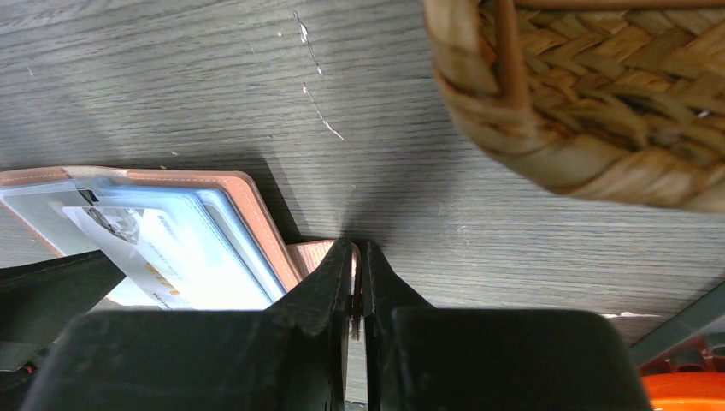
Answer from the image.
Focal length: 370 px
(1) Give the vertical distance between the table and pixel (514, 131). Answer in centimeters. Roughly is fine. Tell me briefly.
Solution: It's 6 cm up.
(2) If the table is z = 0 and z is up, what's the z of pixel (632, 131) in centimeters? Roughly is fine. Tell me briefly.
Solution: It's 6 cm up.
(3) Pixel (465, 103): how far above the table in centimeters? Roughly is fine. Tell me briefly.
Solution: Its height is 6 cm.
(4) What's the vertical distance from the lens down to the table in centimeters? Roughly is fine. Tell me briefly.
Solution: The camera is at 9 cm.
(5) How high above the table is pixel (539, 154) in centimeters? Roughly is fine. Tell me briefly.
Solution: Its height is 6 cm.
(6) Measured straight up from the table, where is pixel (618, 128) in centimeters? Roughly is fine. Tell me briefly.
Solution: Its height is 6 cm.
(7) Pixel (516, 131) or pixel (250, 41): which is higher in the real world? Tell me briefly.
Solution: Pixel (516, 131) is higher.
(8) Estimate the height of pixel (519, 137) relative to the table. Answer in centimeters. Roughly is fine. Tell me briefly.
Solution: It's 6 cm up.
